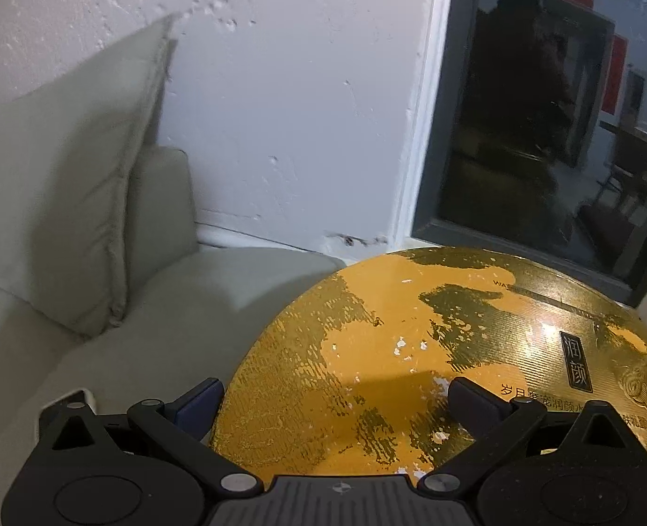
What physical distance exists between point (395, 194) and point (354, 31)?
0.737 ft

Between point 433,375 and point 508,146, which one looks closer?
point 433,375

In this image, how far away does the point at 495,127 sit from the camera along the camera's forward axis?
18.13 inches

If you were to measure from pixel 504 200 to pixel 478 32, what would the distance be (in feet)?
0.905

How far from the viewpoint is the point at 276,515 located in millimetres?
47

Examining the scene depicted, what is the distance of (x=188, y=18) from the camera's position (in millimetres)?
407

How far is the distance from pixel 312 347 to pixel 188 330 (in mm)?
254

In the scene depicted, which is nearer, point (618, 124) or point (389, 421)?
point (389, 421)

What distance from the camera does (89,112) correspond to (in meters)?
0.356

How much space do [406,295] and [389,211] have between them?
29.5 cm

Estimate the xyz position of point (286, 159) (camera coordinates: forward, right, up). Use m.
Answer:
(0.488, -0.054, 0.149)

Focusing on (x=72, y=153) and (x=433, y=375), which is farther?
(x=72, y=153)

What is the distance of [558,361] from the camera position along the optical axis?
0.159 meters

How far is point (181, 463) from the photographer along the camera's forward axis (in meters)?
0.063

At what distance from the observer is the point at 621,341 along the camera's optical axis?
16.8 cm

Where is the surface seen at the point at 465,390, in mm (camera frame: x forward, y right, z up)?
(115, 52, -46)

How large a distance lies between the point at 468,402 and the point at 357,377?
5.0 centimetres

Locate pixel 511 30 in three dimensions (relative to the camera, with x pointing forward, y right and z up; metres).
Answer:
(0.372, 0.266, 0.351)

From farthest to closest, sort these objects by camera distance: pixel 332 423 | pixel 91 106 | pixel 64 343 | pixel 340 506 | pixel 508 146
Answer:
pixel 508 146
pixel 64 343
pixel 91 106
pixel 332 423
pixel 340 506

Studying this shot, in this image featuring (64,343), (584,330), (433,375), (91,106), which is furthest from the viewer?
(64,343)

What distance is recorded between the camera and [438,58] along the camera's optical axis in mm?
407

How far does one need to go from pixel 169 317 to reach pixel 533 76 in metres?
0.598

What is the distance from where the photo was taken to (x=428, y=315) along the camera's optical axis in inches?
7.03
